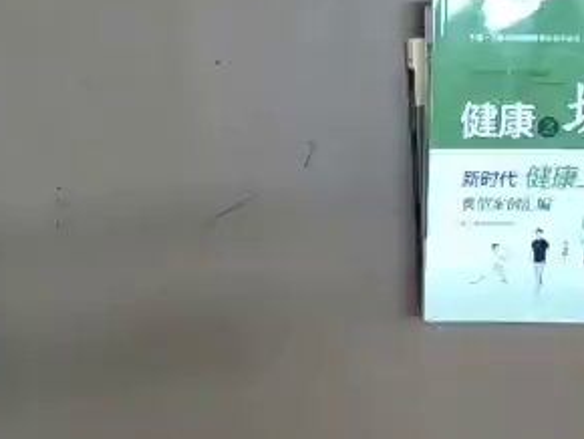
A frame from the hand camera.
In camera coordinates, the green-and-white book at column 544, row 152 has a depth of 55.0 centimeters.
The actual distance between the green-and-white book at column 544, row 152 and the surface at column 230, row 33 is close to 24.5 centimeters.
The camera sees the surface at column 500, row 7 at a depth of 54.0 centimeters.
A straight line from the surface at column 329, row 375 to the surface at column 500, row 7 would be 30.5 centimeters long.
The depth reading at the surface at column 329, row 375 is 61.8 centimeters.
